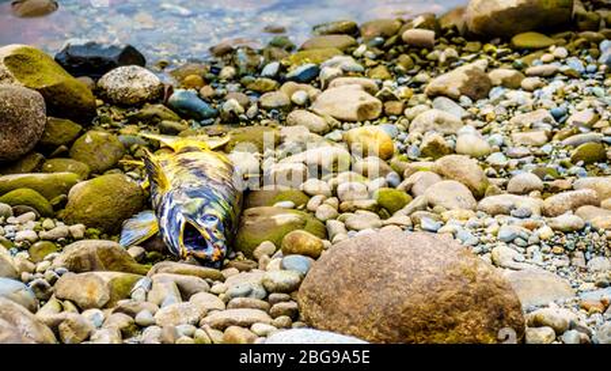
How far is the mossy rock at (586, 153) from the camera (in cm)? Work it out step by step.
Edge pixels: (571, 155), (606, 154)
True size ~ 33.3 cm
Size in pixels = sqrt((606 - 571)**2 + (155 - 154)**2) = 35 px
Focal length ~ 810 px
Depth = focal length * true size / size in pixels = 810 * 33.3 / 35 = 770.7 cm
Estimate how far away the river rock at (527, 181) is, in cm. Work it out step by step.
Edge pixels: (506, 186), (543, 186)
True size ~ 33.1 cm
Size in pixels = 543 - 506 = 37 px
Depth = focal length * true size / size in pixels = 810 * 33.1 / 37 = 724.6 cm
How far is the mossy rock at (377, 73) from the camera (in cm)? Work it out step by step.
Edge pixels: (367, 75), (389, 70)
True size ~ 29.3 cm
Size in pixels = sqrt((389 - 367)**2 + (75 - 70)**2) = 23 px
Depth = focal length * true size / size in pixels = 810 * 29.3 / 23 = 1031.9 cm
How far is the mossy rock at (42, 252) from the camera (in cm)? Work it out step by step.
Edge pixels: (29, 257), (54, 242)
True size ~ 22.6 cm
Size in pixels = sqrt((54 - 29)**2 + (257 - 242)**2) = 29 px
Depth = focal length * true size / size in pixels = 810 * 22.6 / 29 = 631.2 cm
